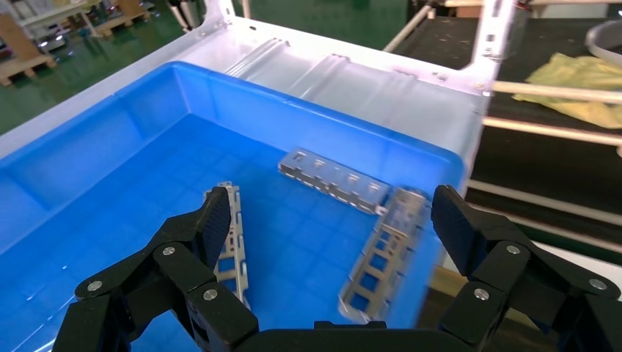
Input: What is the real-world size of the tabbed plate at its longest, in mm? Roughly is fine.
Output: Approx. 117 mm.
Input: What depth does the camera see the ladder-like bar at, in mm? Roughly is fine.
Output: Approx. 276 mm.
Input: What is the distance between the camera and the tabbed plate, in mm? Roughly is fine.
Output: Approx. 326 mm.
